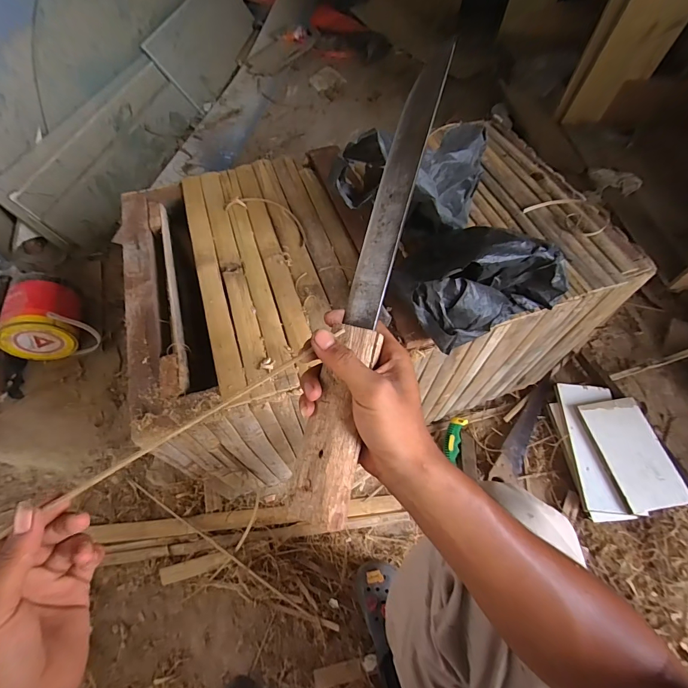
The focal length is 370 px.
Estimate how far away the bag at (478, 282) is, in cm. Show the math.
Edge pixels: (412, 313), (557, 248)
Real size ≈ 20.1 cm
Size in the image = √((557 − 412)² + (313 − 248)²) = 159 px
Depth = focal length × real size ÷ size in the image = 370 × 20.1 ÷ 159 = 46.8 cm
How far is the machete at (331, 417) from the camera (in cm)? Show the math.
Edge pixels: (434, 54), (325, 530)
Real size ≈ 38.8 cm
Size in the image = √((434 − 325)² + (530 − 54)²) = 488 px
Depth = focal length × real size ÷ size in the image = 370 × 38.8 ÷ 488 = 29.4 cm
